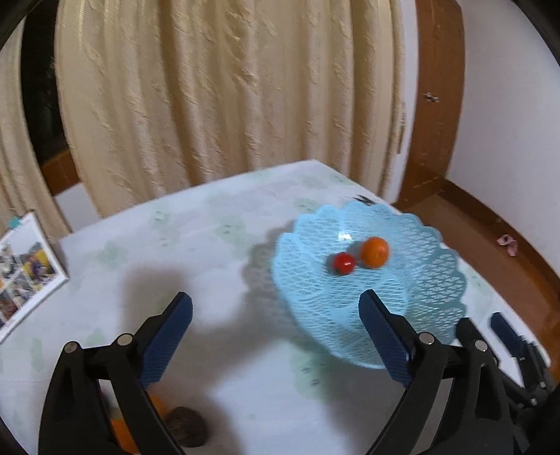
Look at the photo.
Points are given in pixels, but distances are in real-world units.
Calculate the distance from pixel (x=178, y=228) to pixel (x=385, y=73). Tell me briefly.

Just about 87.3 centimetres.

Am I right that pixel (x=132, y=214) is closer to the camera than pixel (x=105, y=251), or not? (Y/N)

N

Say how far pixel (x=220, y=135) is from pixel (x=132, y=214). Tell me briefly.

About 38.9 centimetres apart.

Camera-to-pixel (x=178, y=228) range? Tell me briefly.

33.7 centimetres or so.

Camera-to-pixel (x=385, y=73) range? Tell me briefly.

62.0 centimetres, roughly.

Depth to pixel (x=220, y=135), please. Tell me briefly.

Somewhere near 62.3 centimetres.

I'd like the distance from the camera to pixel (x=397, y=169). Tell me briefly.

That's 126.2 centimetres.

